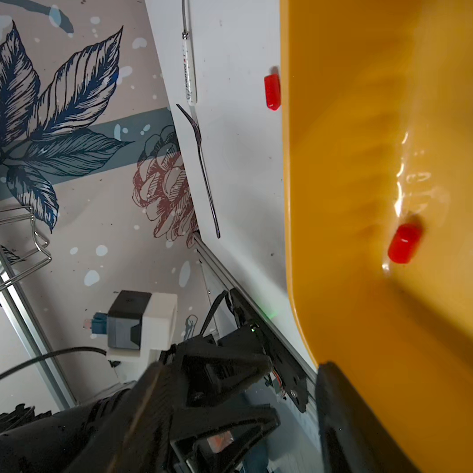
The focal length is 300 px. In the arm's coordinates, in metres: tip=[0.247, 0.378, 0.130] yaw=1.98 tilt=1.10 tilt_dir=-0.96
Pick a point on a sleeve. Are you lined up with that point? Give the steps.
Sleeve: pixel (406, 242)
Going straight down, the gripper lands at: (463, 252)
Gap right in the image ≈ -0.022 m
Gap up in the image ≈ -0.010 m (measured parallel to the ground, though from here the point appears above the landing spot)
Image right, in the arm's axes = (cos(yaw), sin(yaw)) = (cos(1.98), sin(1.98)) = (-0.398, 0.917)
Image up, in the arm's axes = (-sin(yaw), cos(yaw)) = (-0.917, -0.398)
Move = gap right × image right + gap up × image up = -0.022 × (-0.398, 0.917) + (-0.010) × (-0.917, -0.398) = (0.018, -0.016) m
Goal = tip + move = (0.247, 0.378) + (0.018, -0.016) = (0.265, 0.362) m
Distance to move = √(0.018² + (-0.016)²) = 0.024 m
Lined up (within 0.02 m)? 0.024 ≥ 0.02, so no
